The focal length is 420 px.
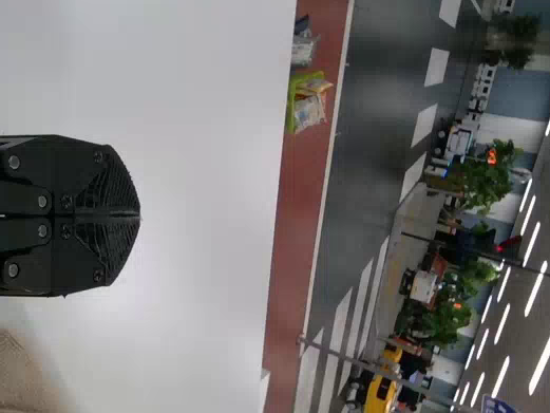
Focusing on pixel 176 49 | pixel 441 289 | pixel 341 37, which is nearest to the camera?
pixel 176 49

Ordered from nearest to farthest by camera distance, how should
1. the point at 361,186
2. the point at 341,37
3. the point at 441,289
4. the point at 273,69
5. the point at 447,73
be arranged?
1. the point at 273,69
2. the point at 341,37
3. the point at 361,186
4. the point at 447,73
5. the point at 441,289

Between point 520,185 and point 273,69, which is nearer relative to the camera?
point 273,69

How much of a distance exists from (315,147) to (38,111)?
271.7 centimetres

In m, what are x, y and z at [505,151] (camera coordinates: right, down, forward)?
(5.339, -1.273, 9.535)

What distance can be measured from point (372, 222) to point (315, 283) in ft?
6.025

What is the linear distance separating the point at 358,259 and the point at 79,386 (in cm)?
488.5

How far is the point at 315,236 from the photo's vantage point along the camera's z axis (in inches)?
135.45

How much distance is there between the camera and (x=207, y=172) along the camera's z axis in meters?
0.438

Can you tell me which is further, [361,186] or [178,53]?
[361,186]

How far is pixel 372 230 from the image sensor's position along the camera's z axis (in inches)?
213.51

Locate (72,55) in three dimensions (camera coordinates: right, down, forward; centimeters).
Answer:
(-13.3, -9.9, 27.2)

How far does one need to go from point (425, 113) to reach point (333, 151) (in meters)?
4.231

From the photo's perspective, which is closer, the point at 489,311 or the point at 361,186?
the point at 361,186

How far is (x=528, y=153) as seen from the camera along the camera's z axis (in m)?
12.626

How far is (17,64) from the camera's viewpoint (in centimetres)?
24.4

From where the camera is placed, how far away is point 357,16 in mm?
2984

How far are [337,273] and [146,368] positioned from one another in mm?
4024

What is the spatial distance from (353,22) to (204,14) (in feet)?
9.386

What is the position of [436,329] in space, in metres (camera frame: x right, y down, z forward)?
(4.107, 3.118, 10.402)

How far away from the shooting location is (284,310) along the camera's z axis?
3285 mm

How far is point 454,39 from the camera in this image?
297.06 inches

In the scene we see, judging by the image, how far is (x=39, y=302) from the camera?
298mm
